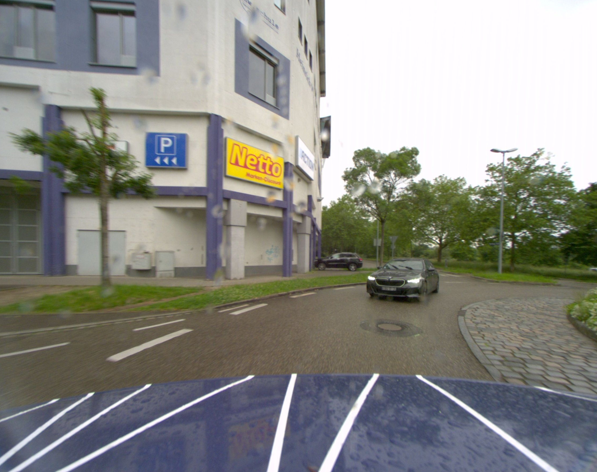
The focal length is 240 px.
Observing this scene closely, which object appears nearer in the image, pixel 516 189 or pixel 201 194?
pixel 201 194

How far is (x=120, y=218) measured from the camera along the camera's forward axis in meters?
11.3

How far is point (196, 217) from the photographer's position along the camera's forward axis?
42.5ft

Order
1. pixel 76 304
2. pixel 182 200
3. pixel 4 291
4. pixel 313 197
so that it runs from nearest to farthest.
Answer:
1. pixel 76 304
2. pixel 4 291
3. pixel 182 200
4. pixel 313 197

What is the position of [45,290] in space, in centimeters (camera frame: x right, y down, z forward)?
(-904, 194, 835)

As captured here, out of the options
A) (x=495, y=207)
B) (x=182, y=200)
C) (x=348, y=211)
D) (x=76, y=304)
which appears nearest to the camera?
(x=76, y=304)

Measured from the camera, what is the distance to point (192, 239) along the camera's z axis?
41.8 ft

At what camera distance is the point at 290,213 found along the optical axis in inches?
662

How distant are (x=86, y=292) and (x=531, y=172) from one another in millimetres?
33585

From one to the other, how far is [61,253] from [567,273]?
4651cm

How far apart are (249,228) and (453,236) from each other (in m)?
32.0

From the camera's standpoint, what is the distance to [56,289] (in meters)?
8.49

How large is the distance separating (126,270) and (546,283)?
2522 cm

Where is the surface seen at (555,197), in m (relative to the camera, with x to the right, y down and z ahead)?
(23.76, -3.47, 23.34)

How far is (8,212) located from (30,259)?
2.56 metres

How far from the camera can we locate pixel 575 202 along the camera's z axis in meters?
23.8

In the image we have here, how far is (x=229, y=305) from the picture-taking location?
730 centimetres

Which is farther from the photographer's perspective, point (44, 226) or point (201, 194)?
point (44, 226)

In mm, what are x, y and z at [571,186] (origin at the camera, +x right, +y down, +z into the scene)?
(25663, -4551, 23815)

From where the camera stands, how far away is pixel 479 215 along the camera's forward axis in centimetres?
2653

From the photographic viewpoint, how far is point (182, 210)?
1179 centimetres

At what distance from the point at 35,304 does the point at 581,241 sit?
130 ft

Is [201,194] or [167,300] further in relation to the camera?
[201,194]
